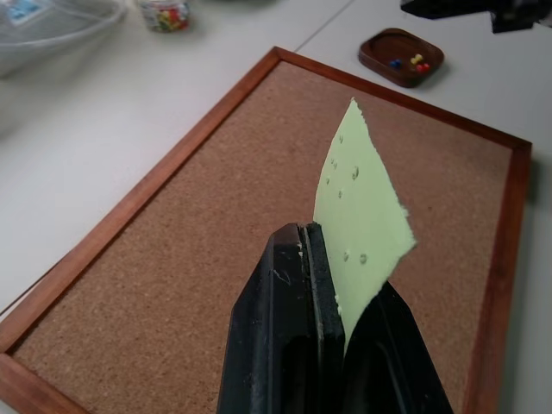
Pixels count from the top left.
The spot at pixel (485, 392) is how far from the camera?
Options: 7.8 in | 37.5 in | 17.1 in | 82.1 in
7.8 in
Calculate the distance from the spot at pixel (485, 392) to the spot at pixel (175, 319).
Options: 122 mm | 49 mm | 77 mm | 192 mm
192 mm
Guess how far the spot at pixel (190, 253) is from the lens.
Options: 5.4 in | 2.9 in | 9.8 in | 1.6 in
9.8 in
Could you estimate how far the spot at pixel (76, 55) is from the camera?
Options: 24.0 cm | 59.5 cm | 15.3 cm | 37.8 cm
37.8 cm
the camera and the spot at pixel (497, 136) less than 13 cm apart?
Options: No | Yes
No
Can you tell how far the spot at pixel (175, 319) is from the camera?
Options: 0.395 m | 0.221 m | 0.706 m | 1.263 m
0.221 m
